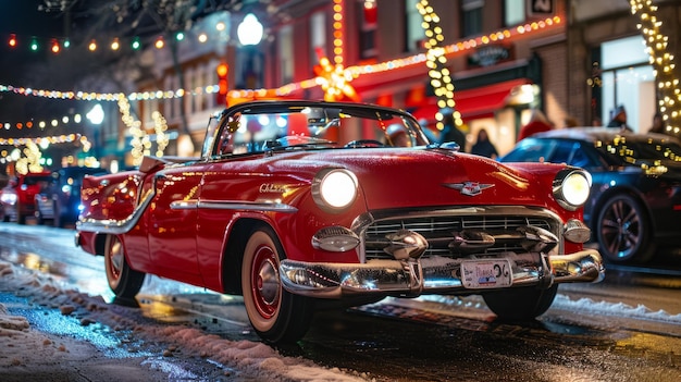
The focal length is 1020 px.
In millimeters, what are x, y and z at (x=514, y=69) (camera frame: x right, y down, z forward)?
(3784, -2657, 22328)

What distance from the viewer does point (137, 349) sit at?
6074 mm

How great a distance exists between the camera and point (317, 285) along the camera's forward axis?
5.58 m

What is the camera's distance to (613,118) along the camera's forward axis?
14055 mm

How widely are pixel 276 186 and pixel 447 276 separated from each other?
3.70 feet

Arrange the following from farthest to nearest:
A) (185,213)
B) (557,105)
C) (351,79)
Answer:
(351,79), (557,105), (185,213)

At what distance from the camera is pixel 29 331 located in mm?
6293

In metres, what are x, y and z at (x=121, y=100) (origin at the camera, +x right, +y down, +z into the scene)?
(-7.93, -3.27, 37.03)

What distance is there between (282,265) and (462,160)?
1309 mm

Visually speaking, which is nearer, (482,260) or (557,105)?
(482,260)

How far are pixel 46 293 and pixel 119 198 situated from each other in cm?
112

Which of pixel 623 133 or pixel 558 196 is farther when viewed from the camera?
pixel 623 133

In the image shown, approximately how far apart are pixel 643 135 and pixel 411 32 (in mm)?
14325

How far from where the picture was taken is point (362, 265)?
558 cm

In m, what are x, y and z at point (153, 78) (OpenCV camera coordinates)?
(-8.20, -4.93, 45.00)

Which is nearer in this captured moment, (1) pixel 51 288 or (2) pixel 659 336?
(2) pixel 659 336

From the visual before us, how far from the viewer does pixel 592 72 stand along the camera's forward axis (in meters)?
20.3

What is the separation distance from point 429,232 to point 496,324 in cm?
142

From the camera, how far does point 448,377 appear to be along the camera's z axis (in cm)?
520

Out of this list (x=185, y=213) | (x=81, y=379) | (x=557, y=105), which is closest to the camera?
(x=81, y=379)

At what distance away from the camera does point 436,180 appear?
596cm

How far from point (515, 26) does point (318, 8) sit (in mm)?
9720

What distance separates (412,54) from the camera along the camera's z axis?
2575 cm
